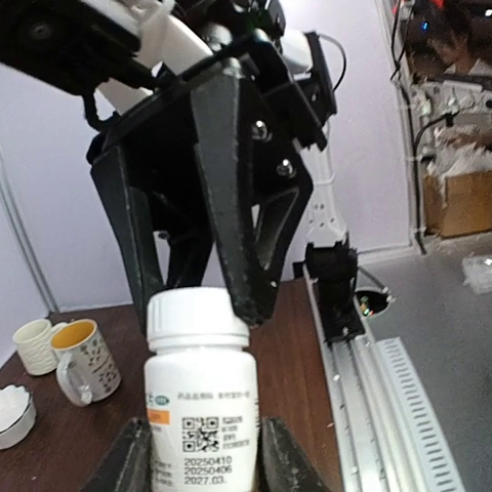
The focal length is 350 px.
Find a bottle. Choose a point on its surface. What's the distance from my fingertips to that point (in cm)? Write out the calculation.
Where the fingertips would meet: pixel (204, 435), depth: about 9.3 cm
Bottle: pixel (200, 400), depth: about 8.0 cm
Forward = object depth - fingertip depth = 8.0 - 9.3 = -1.3 cm
Right of the fingertips: about -0.1 cm
Down from the fingertips: about -1.8 cm
Straight-line distance = sqrt(forward^2 + right^2 + down^2) = sqrt((-1.3)^2 + (-0.1)^2 + (-1.8)^2) = 2.2 cm
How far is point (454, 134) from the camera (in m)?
0.635
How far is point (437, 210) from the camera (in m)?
0.708
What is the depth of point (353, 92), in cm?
63.4
